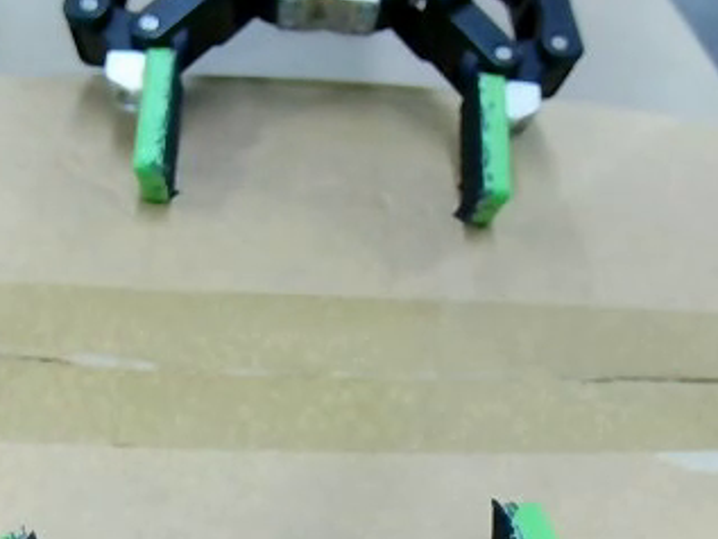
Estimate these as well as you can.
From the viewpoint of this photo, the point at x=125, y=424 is 18 cm away.
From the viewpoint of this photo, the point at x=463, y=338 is 21 cm away.
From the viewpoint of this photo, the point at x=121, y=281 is 20 cm away.
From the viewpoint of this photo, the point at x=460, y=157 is 24 cm away.
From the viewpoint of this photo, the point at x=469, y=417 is 19 cm away.
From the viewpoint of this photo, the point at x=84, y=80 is 26 cm away.
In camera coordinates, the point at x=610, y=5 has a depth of 62 cm.
